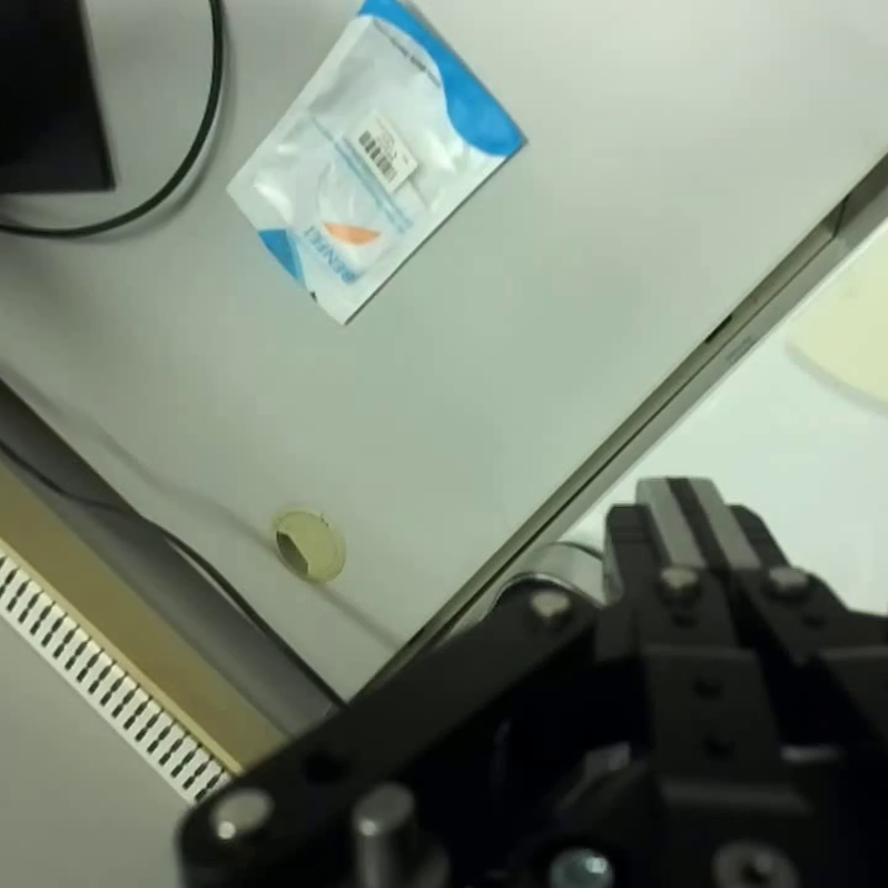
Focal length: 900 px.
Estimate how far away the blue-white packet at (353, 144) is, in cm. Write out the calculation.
Physical size: about 13.2 cm
Edges: (301, 93), (436, 226)
Size in pixels = sqrt((436 - 301)^2 + (226 - 93)^2) = 190 px
Distance = focal length * physical size / size in pixels = 900 * 13.2 / 190 = 62.5 cm
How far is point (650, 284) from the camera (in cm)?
57.0
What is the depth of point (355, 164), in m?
0.621
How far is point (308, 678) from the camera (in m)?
0.783
